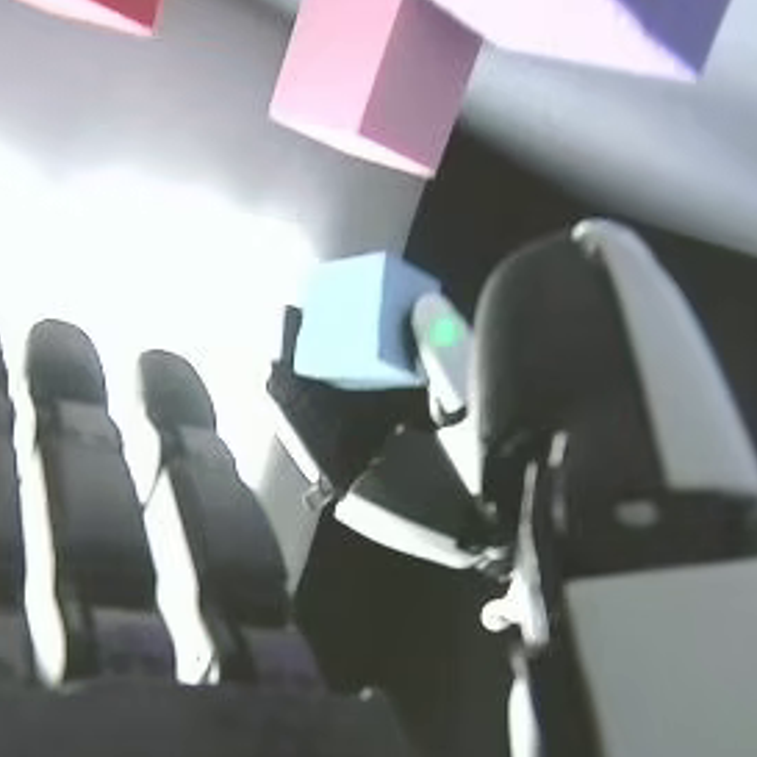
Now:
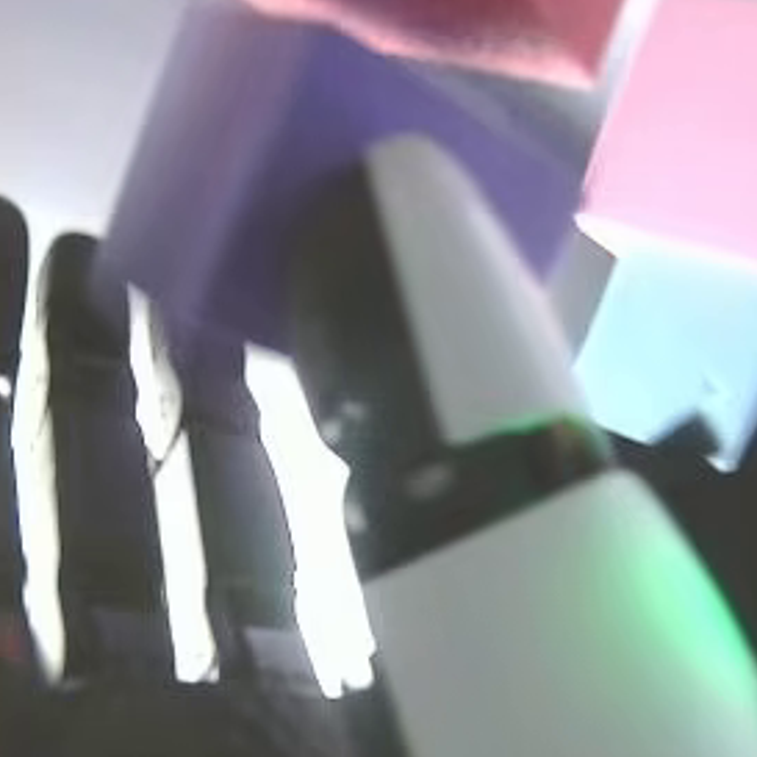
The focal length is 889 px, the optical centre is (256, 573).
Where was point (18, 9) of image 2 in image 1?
out of view
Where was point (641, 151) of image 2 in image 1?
[295, 62]
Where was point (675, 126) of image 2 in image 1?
[309, 46]
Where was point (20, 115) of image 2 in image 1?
out of view
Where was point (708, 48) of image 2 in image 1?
out of view
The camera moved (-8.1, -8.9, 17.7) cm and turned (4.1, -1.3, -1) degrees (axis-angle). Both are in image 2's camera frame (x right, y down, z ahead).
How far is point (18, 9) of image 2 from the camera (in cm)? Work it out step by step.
In image 1: out of view, so can't triangulate
Estimated depth ≈ 24.6 cm
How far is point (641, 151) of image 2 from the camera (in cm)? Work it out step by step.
In image 1: (295, 62)
Lens distortion: too large to triangulate
Estimated depth ≈ 25.5 cm
